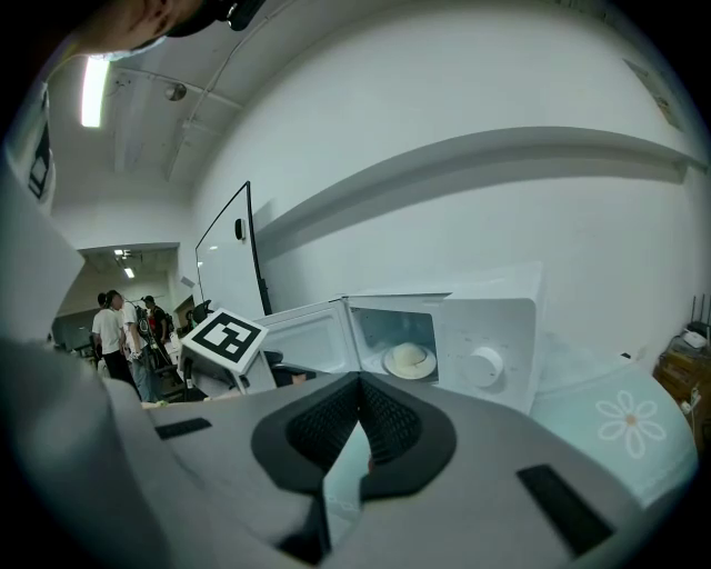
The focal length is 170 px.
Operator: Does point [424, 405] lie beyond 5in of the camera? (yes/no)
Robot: No
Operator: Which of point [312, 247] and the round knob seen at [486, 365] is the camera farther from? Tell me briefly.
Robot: Point [312, 247] is deeper.
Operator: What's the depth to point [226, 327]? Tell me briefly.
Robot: 5.8in or so.
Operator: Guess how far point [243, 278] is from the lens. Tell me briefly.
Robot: About 33.5in.
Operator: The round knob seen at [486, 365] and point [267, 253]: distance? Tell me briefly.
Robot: It's about 53.6in.
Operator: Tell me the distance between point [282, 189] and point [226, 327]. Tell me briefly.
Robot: That's roughly 37.4in.
